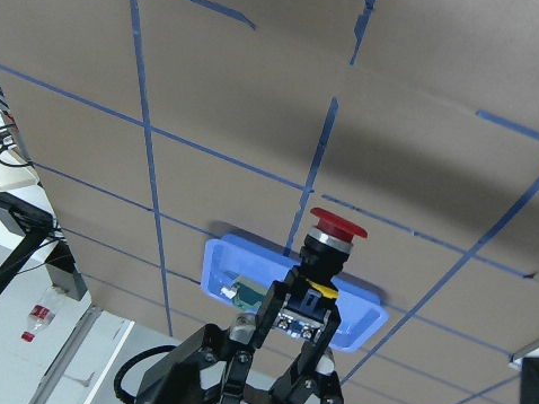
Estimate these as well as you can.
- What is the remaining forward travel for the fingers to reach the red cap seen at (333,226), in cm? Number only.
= 19.0
